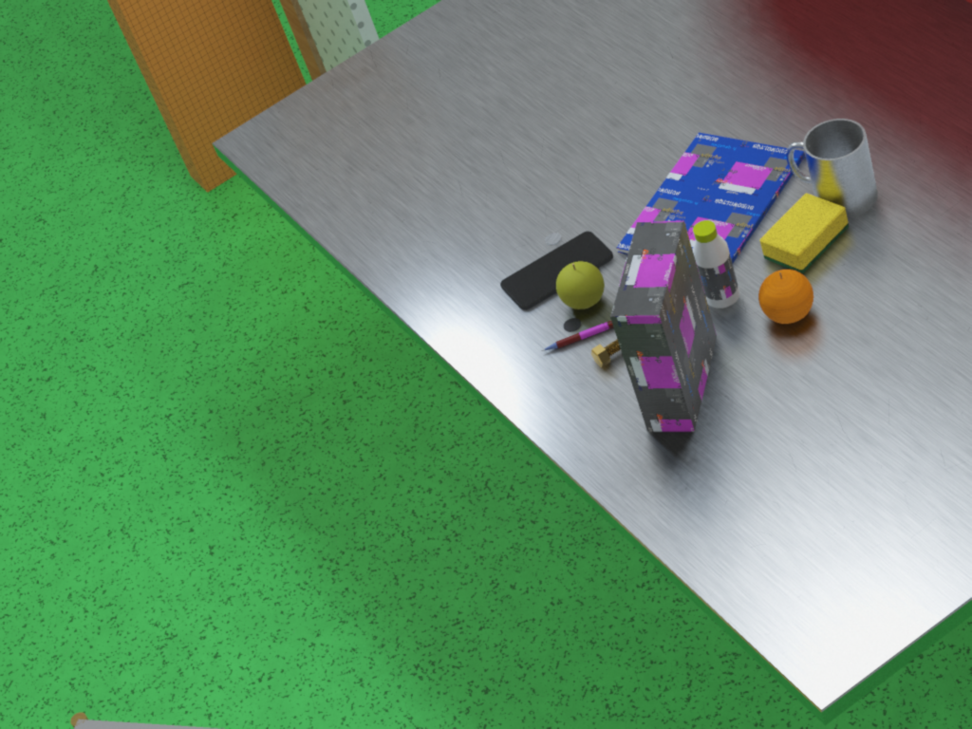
### Less than 2 metres from the camera: is that where the book at <720, 189> is?
[A] Yes
[B] No
[B]

### Quick one: depth of the phone at <549, 268>?
[A] 6.42 metres
[B] 3.17 metres
[C] 2.23 metres
[D] 4.51 metres
[B]

### camera to the spot at <286, 629> longer than camera to the box at <664, 326>?
[A] Yes
[B] No
[A]

### Depth to the bottle at <715, 266>, please.
[A] 0.78 metres
[B] 1.53 metres
[C] 2.98 metres
[D] 0.40 metres
[C]

### Does the spot at <2, 669> or the spot at <603, 252> sit farther from the camera?
[A] the spot at <2, 669>
[B] the spot at <603, 252>
[A]

### How much distance separates the camera from the spot at <735, 184>?
[A] 6.62 metres
[B] 1.53 metres
[C] 13.78 metres
[D] 3.19 metres
[D]

